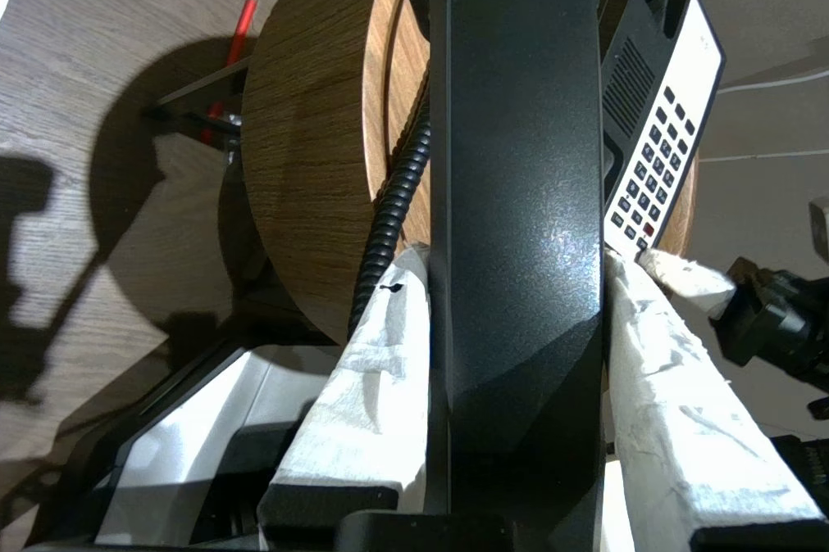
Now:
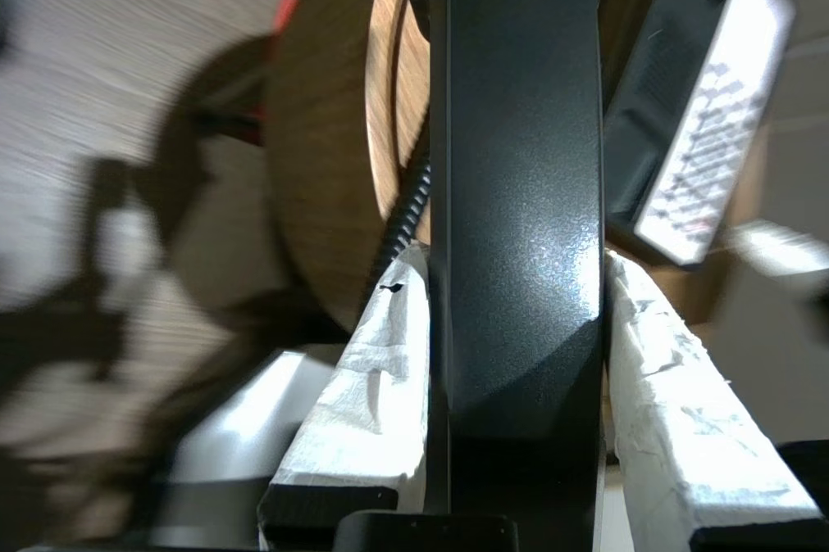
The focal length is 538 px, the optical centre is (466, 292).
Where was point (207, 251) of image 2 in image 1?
[153, 251]
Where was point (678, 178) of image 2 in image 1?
[633, 189]
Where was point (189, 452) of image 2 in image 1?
[131, 454]
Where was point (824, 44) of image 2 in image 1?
[749, 85]
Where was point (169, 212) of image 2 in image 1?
[120, 208]
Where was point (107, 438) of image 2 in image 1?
[30, 446]
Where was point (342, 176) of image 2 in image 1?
[331, 164]
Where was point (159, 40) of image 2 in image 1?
[114, 32]
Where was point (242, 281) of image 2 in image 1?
[188, 283]
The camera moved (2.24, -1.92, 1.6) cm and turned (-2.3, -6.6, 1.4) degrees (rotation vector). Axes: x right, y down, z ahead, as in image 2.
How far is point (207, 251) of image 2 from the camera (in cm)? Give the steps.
Same point in image 1: (153, 251)
Lens distortion: small
Corrected for the turn = (153, 251) rotated by (2.3, 6.6, -1.4) degrees = (229, 239)
Parallax in x = 229 - 207 = 22 px
Pixels from centre = 229 - 466 = -237 px
Depth = (focal length * move right - pixels from centre * move ahead) / parallax = (538 * 2.24 - (-237) * 1.6) / 22 = (1205.12 - (-379.2)) / 22 = 1584.32 / 22 = 72.0 cm
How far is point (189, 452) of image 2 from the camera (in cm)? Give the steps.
Same point in image 1: (131, 454)
Lens distortion: small
Corrected for the turn = (131, 454) rotated by (2.3, 6.6, -1.4) degrees = (218, 429)
Parallax in x = 218 - 189 = 29 px
Pixels from centre = 218 - 466 = -248 px
Depth = (focal length * move right - pixels from centre * move ahead) / parallax = (538 * 2.24 - (-248) * 1.6) / 29 = (1205.12 - (-396.8)) / 29 = 1601.92 / 29 = 55.2 cm
